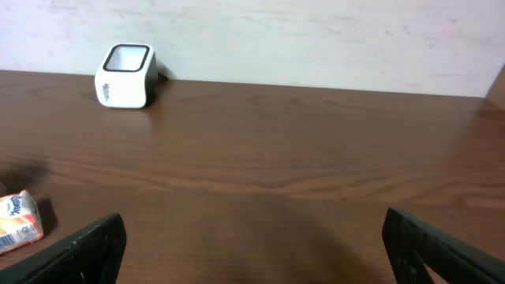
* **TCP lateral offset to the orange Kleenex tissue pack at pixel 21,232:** 0.212 metres left
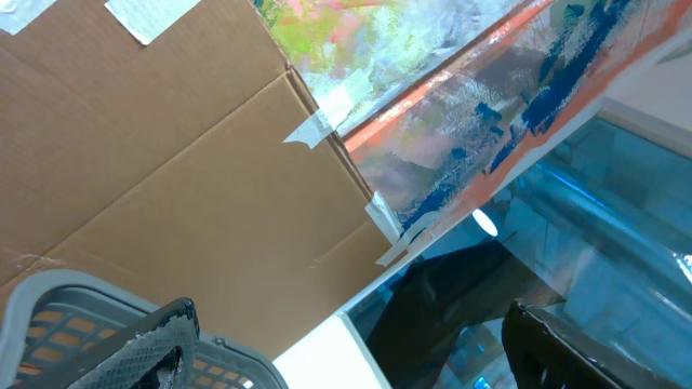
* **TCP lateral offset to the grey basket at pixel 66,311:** 0.292 metres left
